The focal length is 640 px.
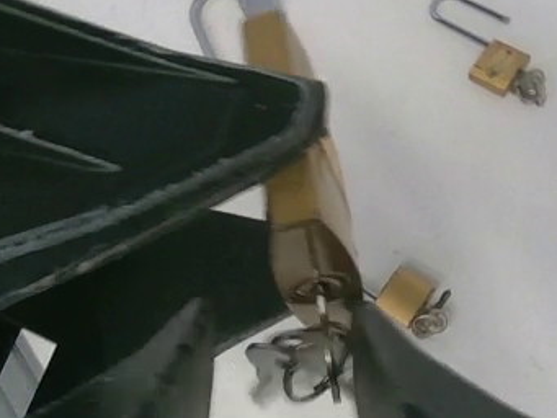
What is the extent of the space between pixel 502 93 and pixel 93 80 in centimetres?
33.2

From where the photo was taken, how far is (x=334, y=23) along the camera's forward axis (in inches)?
18.11

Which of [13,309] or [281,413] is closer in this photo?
[13,309]

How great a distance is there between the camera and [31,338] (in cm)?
48.7

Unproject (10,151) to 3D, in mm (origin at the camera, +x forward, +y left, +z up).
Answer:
(119, 50, 11)

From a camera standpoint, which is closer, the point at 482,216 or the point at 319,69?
the point at 482,216

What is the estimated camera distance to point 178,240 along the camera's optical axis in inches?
7.40

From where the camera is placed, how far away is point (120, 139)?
4.61 inches

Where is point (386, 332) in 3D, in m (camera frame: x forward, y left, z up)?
(0.117, -0.020, -0.023)

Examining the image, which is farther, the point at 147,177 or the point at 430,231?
the point at 430,231

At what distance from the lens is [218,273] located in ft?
0.59

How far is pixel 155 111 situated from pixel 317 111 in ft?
0.10

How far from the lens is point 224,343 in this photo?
17.5 centimetres

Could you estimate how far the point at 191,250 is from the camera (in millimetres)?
186

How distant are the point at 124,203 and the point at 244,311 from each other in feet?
0.24

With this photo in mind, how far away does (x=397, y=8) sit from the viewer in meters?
0.45

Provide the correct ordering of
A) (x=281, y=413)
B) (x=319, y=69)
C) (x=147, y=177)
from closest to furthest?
(x=147, y=177)
(x=281, y=413)
(x=319, y=69)

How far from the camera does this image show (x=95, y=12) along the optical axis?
0.54 meters

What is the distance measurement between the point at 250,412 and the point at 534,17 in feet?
1.04

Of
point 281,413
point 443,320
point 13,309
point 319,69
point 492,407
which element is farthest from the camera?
point 319,69

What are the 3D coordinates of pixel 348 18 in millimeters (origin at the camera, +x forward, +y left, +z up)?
(457, -50, 135)

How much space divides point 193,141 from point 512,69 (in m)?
0.33

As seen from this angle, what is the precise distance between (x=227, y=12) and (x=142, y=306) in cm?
35.9
